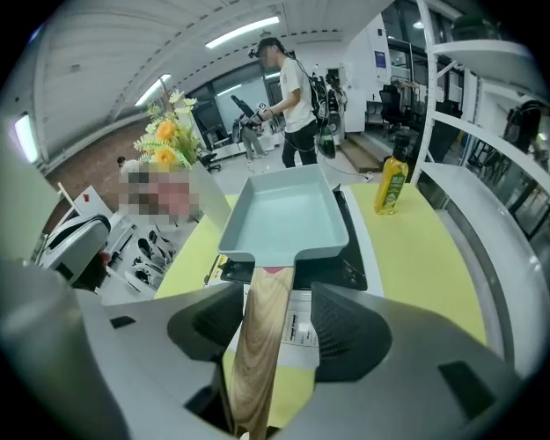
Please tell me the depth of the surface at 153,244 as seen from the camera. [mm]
Depth: 1318 mm.
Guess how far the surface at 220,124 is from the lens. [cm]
Its depth is about 390.3 cm.
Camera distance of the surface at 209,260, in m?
Close to 0.340 m.
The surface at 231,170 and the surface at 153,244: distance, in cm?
~265.6 cm
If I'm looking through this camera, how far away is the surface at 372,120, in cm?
About 268.7 cm from the camera.
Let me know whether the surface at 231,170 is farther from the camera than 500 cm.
no
